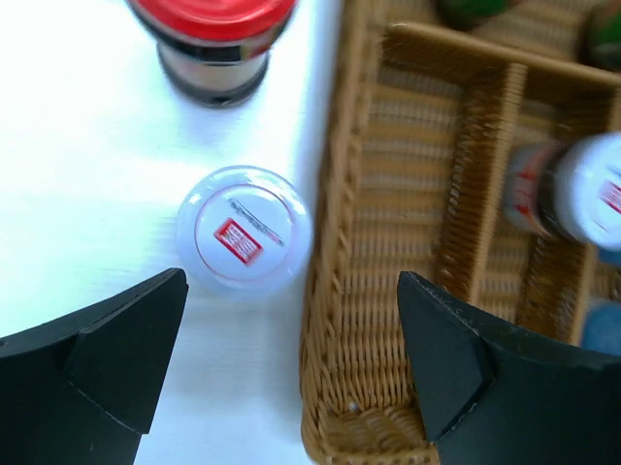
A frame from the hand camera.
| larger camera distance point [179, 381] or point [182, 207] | point [179, 381] |
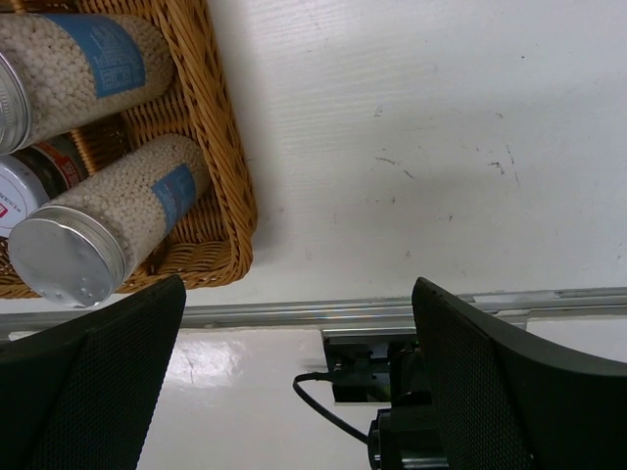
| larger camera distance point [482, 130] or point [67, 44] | point [482, 130] |
